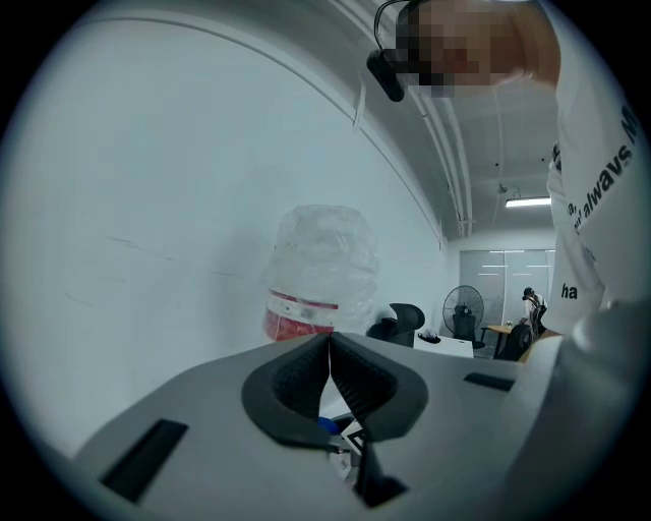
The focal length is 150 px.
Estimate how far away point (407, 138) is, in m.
1.341
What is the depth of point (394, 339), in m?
0.805
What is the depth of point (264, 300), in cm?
40.3
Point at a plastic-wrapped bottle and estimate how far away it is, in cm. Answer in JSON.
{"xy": [323, 265], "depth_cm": 25.4}
